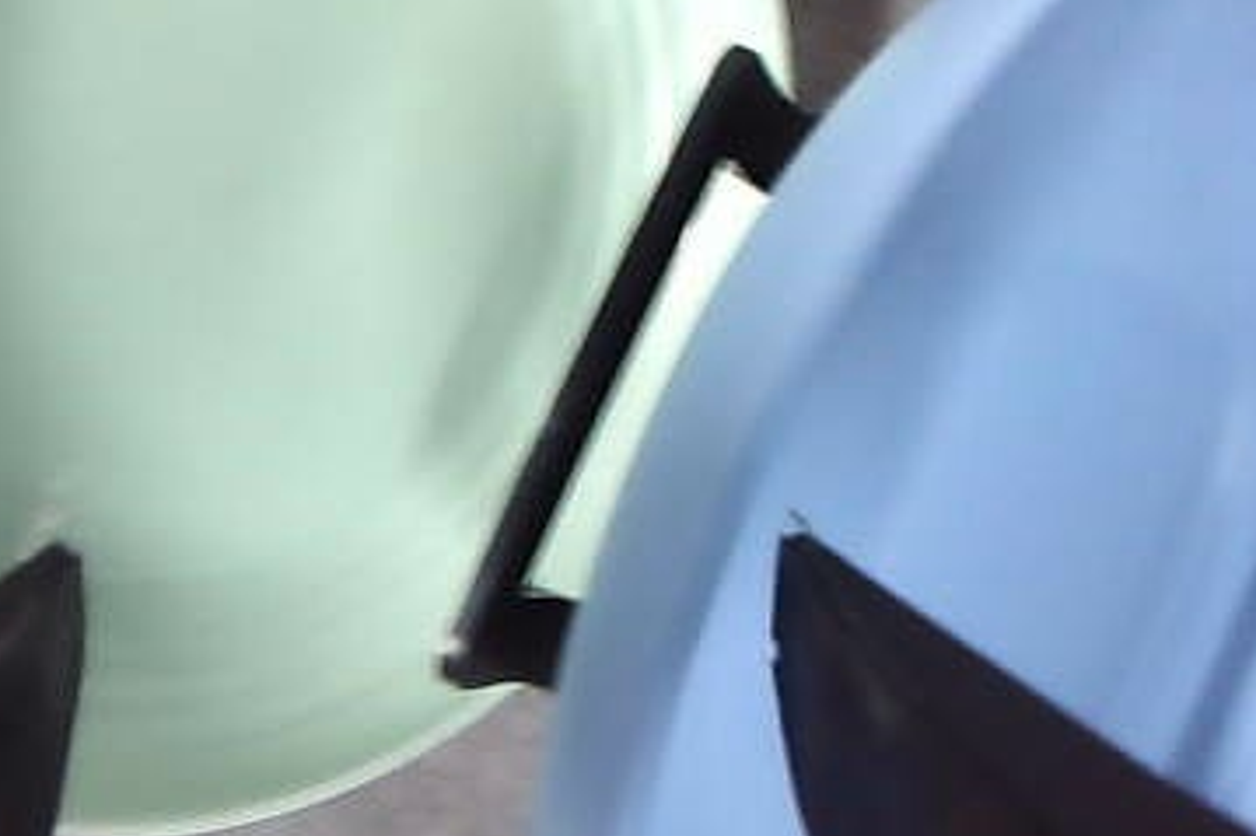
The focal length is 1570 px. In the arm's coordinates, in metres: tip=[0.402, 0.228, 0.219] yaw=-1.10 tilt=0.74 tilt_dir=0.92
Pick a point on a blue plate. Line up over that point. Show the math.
Blue plate: at (1093, 400)
Going straight down, the gripper lands at: (788, 643)
Offset right in the image ~ 0.052 m
Offset up in the image ~ 0.024 m
Image right, in the arm's axes = (cos(yaw), sin(yaw)) = (cos(-1.10), sin(-1.10)) = (0.454, -0.891)
Image up, in the arm's axes = (-sin(yaw), cos(yaw)) = (0.891, 0.454)
Move = offset right * image right + offset up * image up = 0.052 * (0.454, -0.891) + 0.024 * (0.891, 0.454) = (0.045, -0.035) m
New position = tip + move = (0.402, 0.228) + (0.045, -0.035) = (0.447, 0.193) m
Length of the move = sqrt(0.045**2 + (-0.035)**2) = 0.057 m
Lined up before moving (within 0.02 m)? 0.057 >= 0.02, so no
